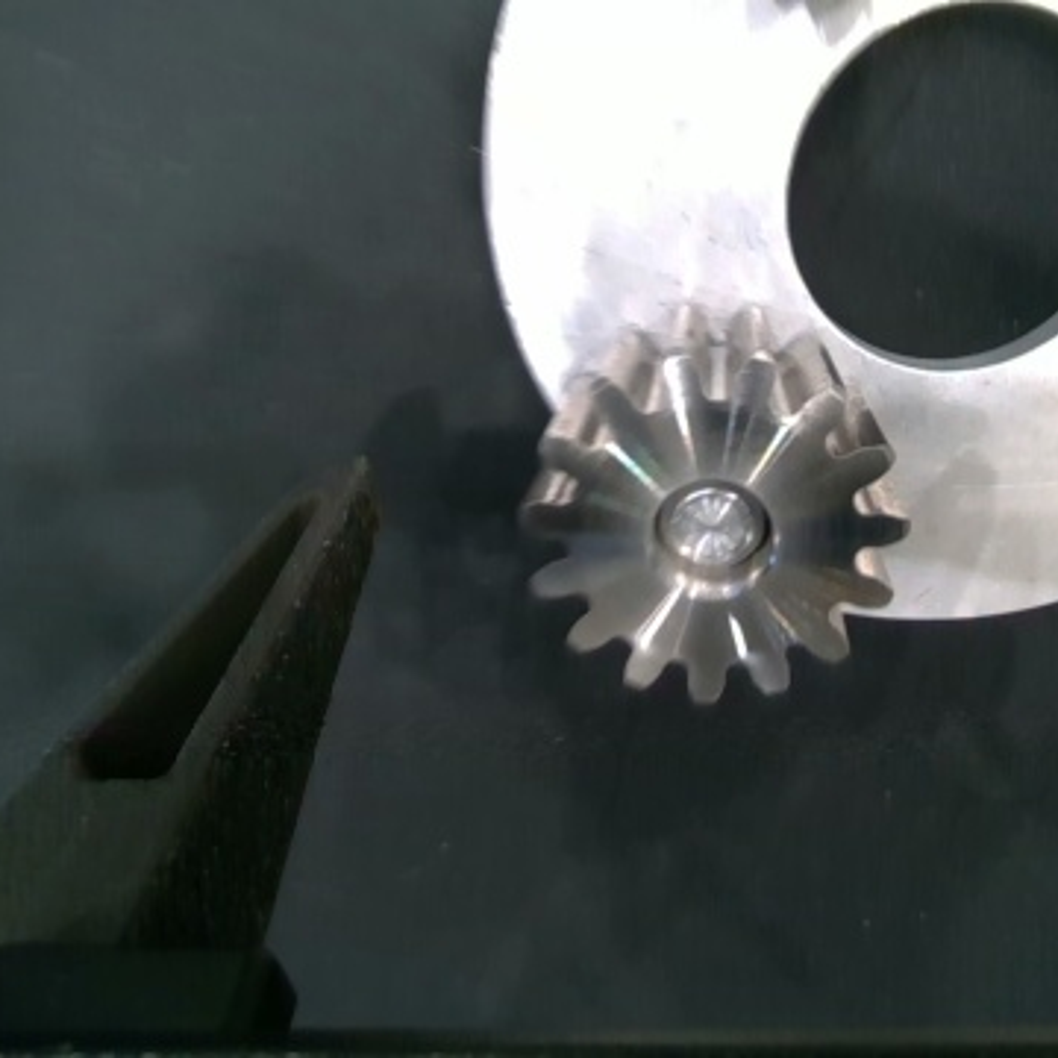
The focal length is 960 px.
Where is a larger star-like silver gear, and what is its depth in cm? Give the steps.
Pixel: (715, 542)
Opposite edges: (585, 597), (866, 409)
Apparent size = √((866 - 585)² + (597 - 409)²) = 338 px
True size ≈ 4.2 cm
Distance from the camera = focal length · true size / apparent size = 960 · 4.2 / 338 = 11.9 cm
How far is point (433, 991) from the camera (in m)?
0.218
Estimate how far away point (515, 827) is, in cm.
19.8
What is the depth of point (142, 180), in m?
0.152
